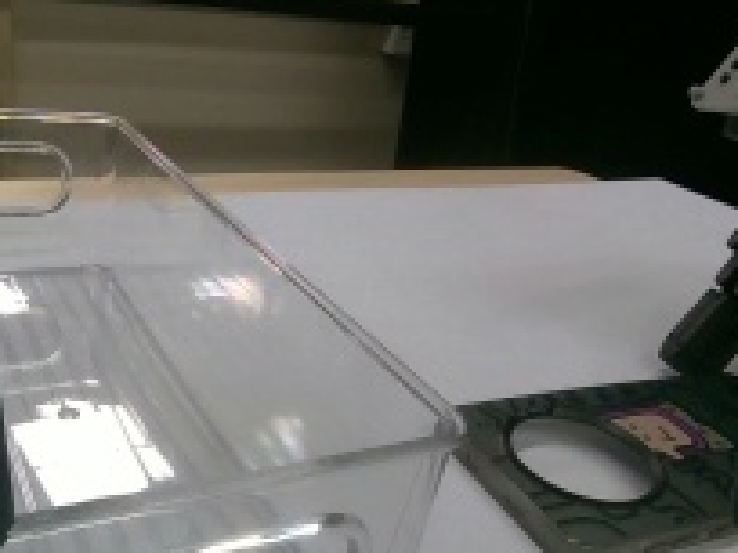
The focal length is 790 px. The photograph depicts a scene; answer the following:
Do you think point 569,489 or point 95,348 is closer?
point 569,489

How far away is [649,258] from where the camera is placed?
1.781 ft

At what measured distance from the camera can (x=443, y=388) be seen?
32.5 cm

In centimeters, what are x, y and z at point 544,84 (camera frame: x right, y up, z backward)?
(35.2, 38.7, -166.8)

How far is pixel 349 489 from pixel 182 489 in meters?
0.03

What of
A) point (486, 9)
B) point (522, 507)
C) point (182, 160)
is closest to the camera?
point (522, 507)

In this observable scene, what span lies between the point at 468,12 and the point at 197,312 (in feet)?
4.63

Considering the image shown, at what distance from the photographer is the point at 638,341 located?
1.339 ft

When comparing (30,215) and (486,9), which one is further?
(486,9)

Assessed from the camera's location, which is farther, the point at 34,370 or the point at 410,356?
the point at 410,356

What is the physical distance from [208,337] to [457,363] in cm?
12.7

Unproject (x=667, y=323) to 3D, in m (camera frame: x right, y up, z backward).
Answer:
(0.160, -0.026, -0.439)

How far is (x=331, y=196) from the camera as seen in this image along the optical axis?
544mm

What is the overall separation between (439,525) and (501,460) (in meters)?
0.04

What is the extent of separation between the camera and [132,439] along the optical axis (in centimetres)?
25.7

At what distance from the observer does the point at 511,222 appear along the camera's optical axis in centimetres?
56.6

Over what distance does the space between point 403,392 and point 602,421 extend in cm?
15.4

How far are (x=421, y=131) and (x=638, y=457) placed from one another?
138.8 centimetres

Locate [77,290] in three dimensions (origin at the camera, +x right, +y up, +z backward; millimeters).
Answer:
(-131, -6, -343)

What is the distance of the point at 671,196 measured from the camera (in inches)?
28.03

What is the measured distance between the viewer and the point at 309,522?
0.14 meters

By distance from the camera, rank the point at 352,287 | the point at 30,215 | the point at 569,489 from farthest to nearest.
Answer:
the point at 352,287
the point at 30,215
the point at 569,489

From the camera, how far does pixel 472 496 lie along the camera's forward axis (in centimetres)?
26.1
